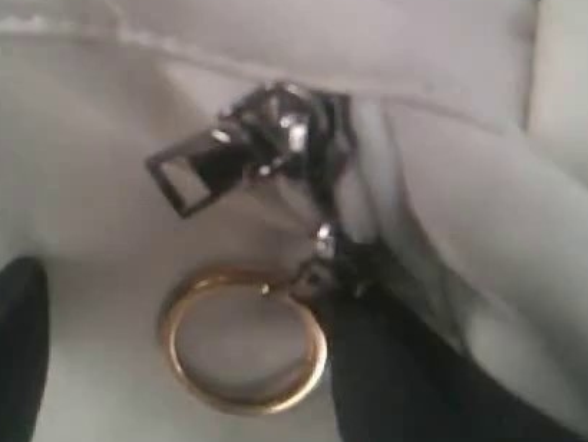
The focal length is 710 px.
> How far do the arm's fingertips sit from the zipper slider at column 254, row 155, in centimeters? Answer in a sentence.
Right now, the zipper slider at column 254, row 155 is 3.8 cm from the gripper tips.
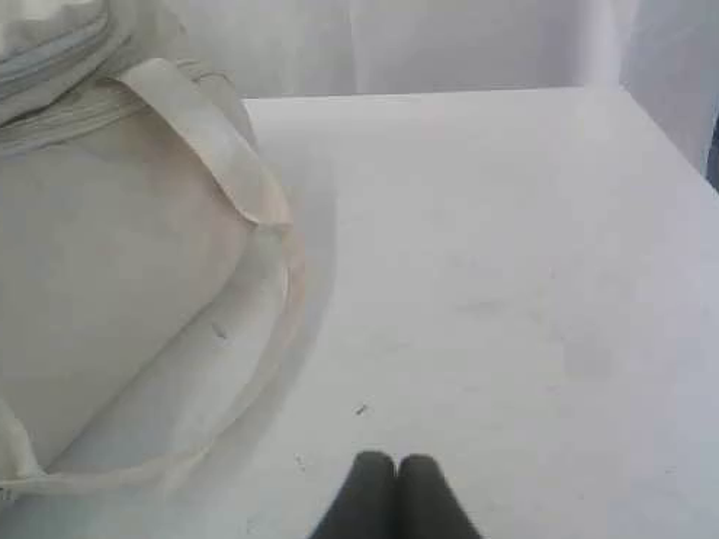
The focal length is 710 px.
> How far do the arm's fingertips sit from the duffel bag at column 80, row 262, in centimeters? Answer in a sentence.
Right now, the duffel bag at column 80, row 262 is 26.8 cm from the gripper tips.
